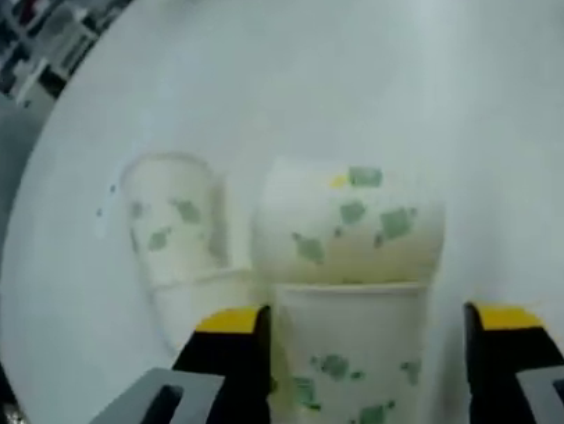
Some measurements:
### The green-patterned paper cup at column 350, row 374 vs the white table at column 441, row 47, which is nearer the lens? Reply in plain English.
Comparing the green-patterned paper cup at column 350, row 374 with the white table at column 441, row 47, the nearer to the camera is the green-patterned paper cup.

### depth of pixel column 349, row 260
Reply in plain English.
The estimated depth of pixel column 349, row 260 from the camera is 4.6 in.

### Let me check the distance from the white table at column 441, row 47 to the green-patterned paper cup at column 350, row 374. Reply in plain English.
The white table at column 441, row 47 and the green-patterned paper cup at column 350, row 374 sit about 10.2 in from each other.

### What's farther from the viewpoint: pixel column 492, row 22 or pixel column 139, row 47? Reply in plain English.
Between pixel column 492, row 22 and pixel column 139, row 47, the object deeper in the scene is pixel column 139, row 47.

